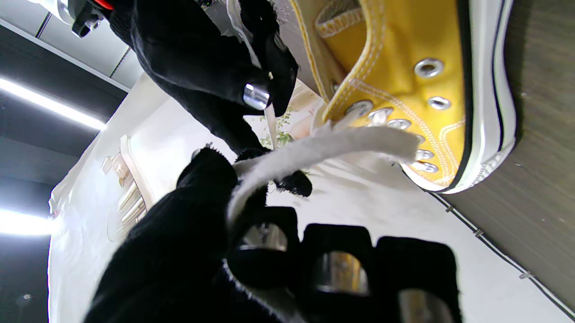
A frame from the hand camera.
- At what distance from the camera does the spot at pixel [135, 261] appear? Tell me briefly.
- Estimated at 7.7cm.
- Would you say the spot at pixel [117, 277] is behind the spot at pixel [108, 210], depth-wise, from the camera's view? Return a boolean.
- false
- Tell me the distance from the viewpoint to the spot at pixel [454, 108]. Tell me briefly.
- It's about 10.0cm away.
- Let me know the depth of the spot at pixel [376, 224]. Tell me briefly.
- Close to 43.1cm.
